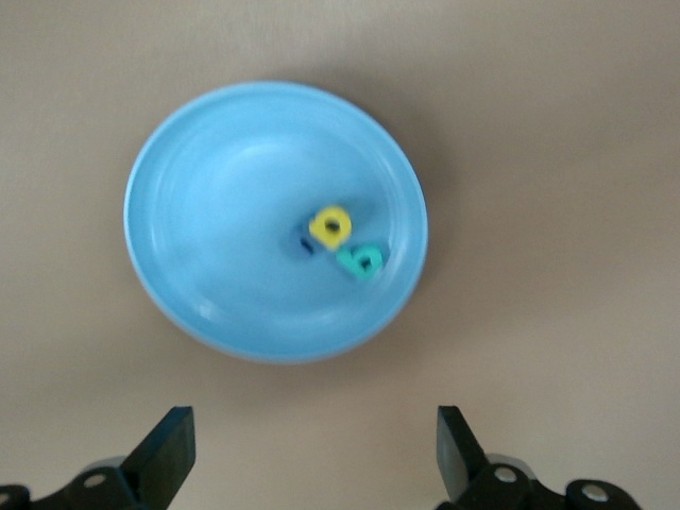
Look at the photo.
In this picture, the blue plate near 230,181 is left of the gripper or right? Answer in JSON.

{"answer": "left"}

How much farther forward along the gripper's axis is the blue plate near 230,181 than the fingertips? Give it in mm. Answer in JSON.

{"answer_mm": 115}

